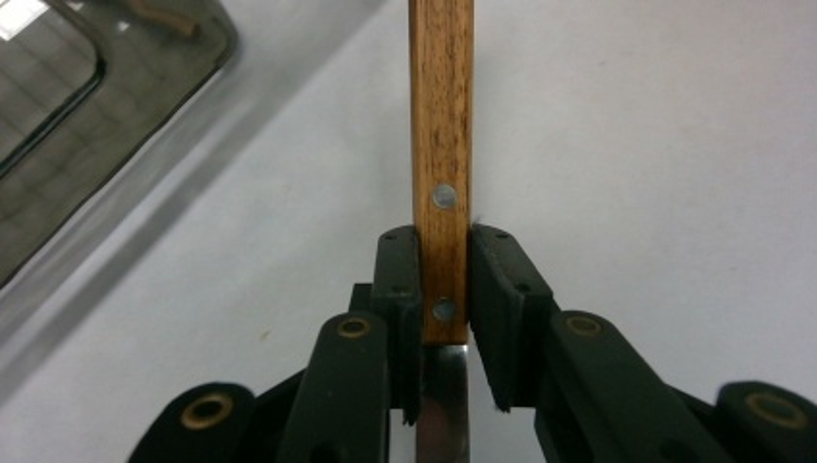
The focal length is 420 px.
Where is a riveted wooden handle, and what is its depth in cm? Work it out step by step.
Position in the image: (446, 234)
Edges: (413, 172), (469, 172)
Span in pixels = 469 - 413 = 56 px
True span ≈ 1.2 cm
Depth = focal length · true span / span in pixels = 420 · 1.2 / 56 = 9.0 cm
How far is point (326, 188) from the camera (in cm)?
13.4
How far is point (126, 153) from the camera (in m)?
0.128
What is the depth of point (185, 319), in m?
0.127
